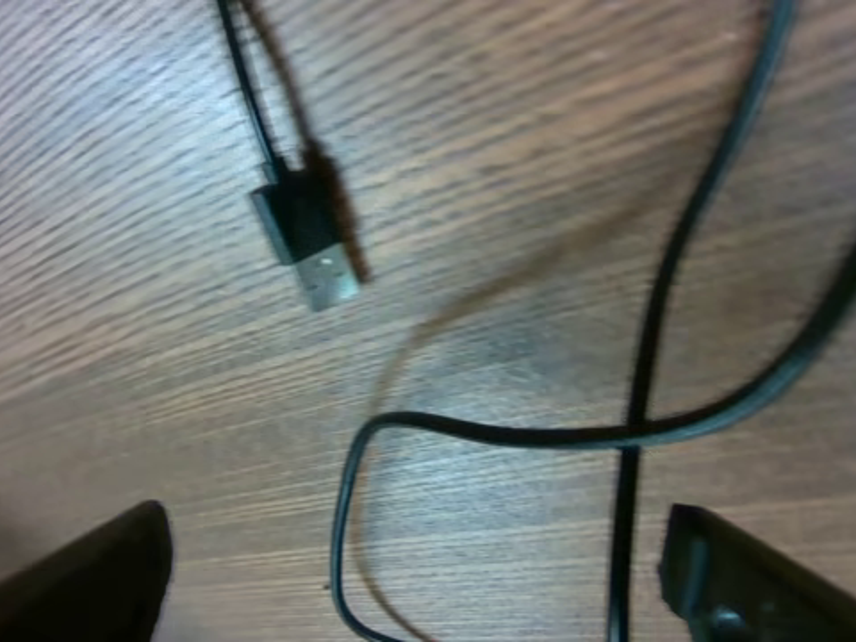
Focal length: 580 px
For this frame, decide whether the end effector is aligned with the silvery-tipped plug at 307,241 to within 1.8cm. Return a boolean.
false
How far past the fingertips, in the pointing direction, is the silvery-tipped plug at 307,241? [cm] Leave out the unit.
4.2
